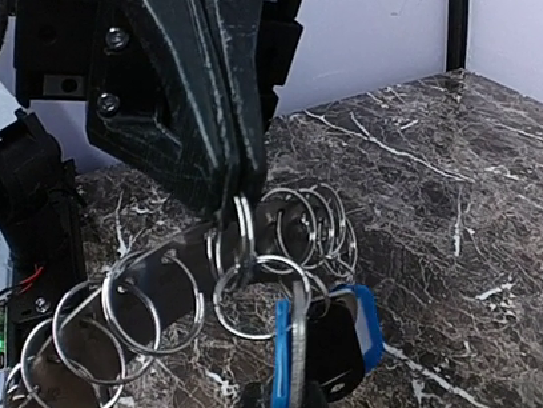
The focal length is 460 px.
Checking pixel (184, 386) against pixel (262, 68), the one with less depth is pixel (262, 68).
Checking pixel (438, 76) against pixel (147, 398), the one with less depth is pixel (147, 398).
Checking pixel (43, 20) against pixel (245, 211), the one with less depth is pixel (245, 211).
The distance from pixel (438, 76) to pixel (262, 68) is 69.2 centimeters.
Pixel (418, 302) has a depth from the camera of 36.0 centimeters.
